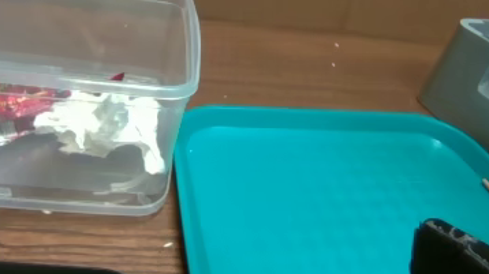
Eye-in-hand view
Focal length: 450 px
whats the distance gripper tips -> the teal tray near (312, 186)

11.3 inches.

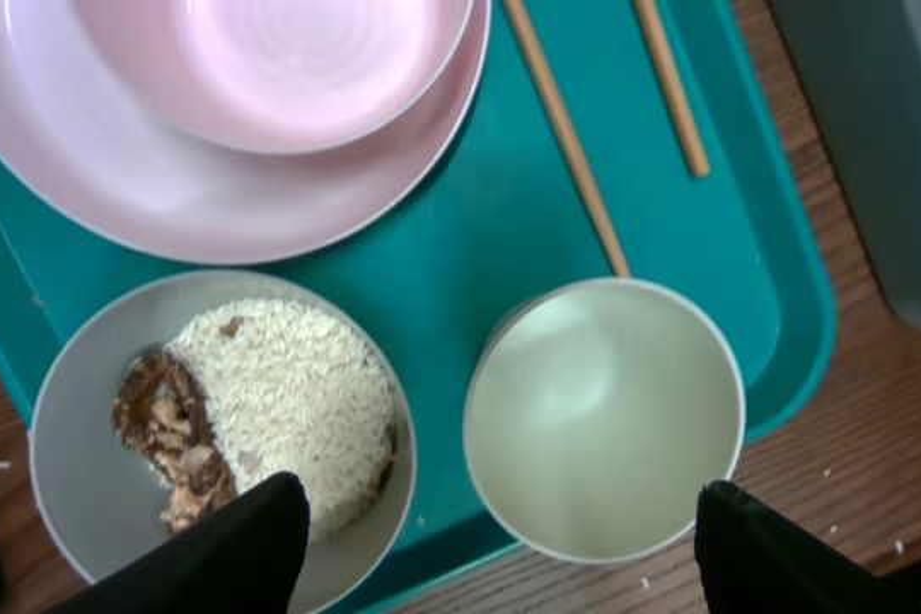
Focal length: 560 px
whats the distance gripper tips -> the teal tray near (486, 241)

5.6 inches.

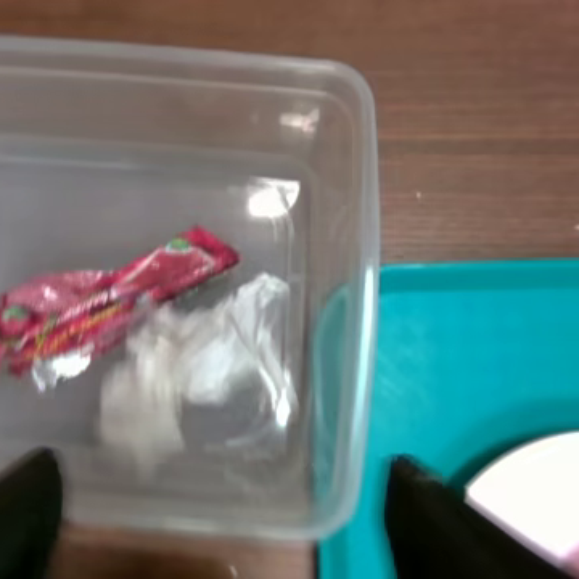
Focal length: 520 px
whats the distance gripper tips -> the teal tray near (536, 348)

10.3 inches.

